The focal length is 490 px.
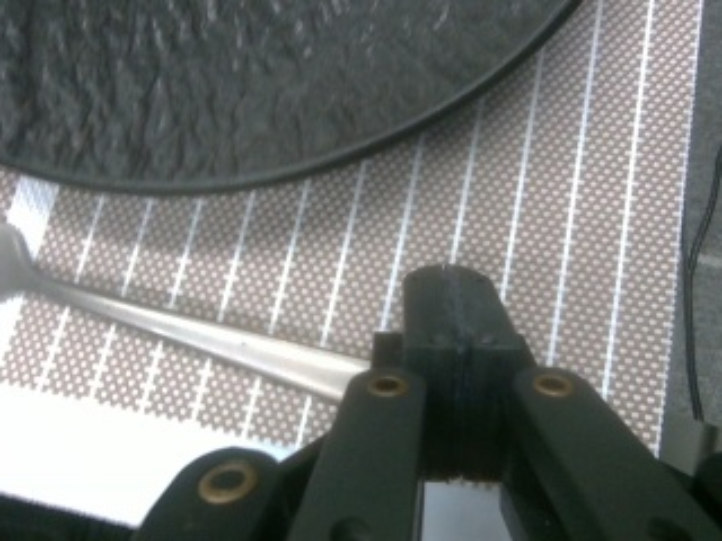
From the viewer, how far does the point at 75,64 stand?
118mm

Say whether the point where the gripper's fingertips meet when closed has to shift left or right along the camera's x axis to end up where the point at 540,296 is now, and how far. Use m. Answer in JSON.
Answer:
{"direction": "right", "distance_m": 0.025}

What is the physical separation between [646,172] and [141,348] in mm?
129

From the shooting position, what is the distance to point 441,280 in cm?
9.6

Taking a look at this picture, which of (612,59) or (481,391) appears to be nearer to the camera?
(481,391)

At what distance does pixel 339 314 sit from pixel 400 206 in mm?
30

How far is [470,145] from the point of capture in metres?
0.12

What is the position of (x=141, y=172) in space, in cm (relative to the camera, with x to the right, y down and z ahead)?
(-4.5, -2.0, 10.4)

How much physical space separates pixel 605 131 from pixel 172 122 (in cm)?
10.1

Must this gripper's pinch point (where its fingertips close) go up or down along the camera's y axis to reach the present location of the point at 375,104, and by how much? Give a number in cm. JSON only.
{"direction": "up", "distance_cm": 4.1}

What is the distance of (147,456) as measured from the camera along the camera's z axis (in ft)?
0.39

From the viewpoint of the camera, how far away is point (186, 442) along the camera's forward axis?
0.383 feet

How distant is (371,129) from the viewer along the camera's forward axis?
10.0cm

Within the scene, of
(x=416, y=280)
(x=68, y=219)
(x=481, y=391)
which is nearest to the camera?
(x=481, y=391)

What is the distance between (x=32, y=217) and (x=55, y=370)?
3.9 cm

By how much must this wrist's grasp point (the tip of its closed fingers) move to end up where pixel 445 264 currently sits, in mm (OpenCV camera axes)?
(3, -8, 4)

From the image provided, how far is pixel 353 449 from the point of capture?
0.06 meters

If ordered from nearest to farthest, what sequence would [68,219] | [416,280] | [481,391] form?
1. [481,391]
2. [416,280]
3. [68,219]

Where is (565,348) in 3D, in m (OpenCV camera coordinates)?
(0.047, 0.018, 0.110)

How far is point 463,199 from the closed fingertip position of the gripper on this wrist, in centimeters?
2.5

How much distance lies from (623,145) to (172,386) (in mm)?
123

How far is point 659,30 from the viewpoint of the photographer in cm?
11.9

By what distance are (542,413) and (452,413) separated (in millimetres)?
17

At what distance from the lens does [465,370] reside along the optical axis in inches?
2.95

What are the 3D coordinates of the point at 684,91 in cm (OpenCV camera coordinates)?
(8.1, -4.5, 11.5)

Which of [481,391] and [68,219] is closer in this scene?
[481,391]
